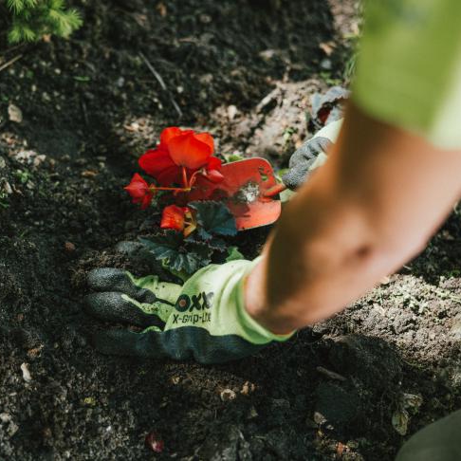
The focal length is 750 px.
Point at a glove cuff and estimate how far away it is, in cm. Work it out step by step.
Pixel: (248, 319)
Edge pixels: (239, 279), (265, 342)
Size in the image = √((265 − 239)² + (342 − 279)²) = 68 px
Real size ≈ 6.2 cm
Distance = focal length × real size / size in the image = 750 × 6.2 / 68 = 68.4 cm
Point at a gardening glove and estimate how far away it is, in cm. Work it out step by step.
Pixel: (178, 315)
Edge pixels: (85, 305), (288, 336)
Size in the image = √((288 − 85)² + (336 − 305)²) = 205 px
Real size ≈ 20.4 cm
Distance = focal length × real size / size in the image = 750 × 20.4 / 205 = 74.6 cm
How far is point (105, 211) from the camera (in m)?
0.864
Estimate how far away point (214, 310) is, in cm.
72.5
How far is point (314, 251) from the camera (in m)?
0.542
